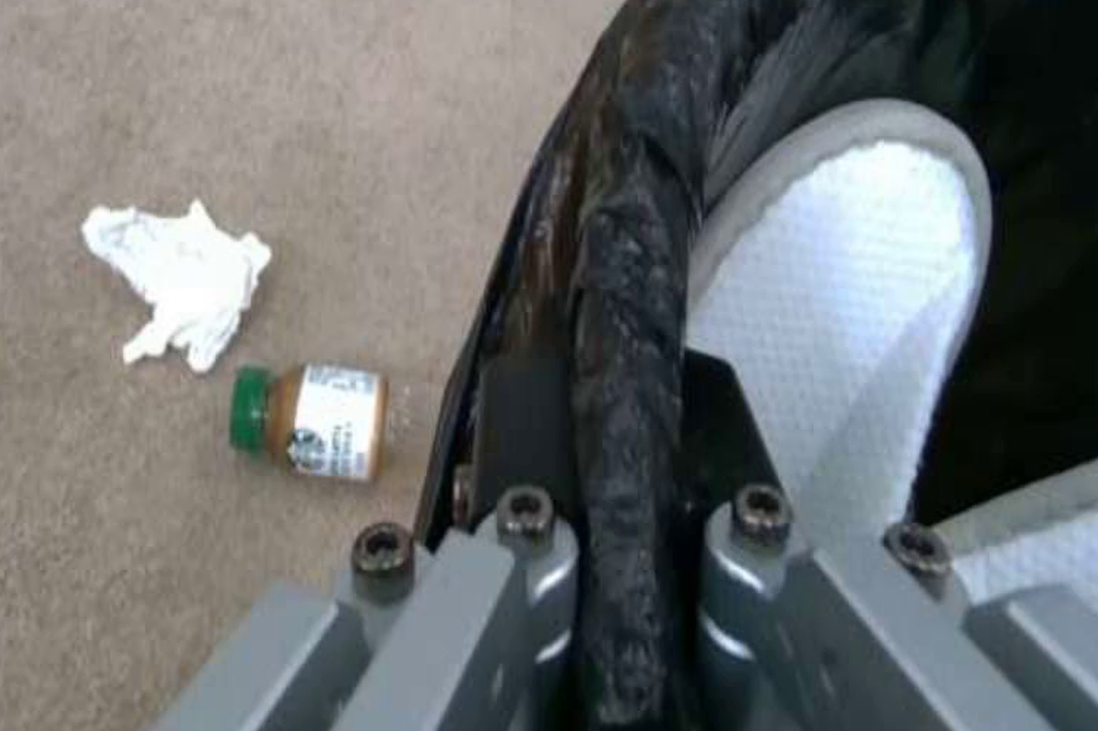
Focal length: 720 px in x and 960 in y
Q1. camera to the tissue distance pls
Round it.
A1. 48 cm

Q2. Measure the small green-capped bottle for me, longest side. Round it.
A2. 9 cm

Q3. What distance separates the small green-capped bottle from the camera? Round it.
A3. 43 cm

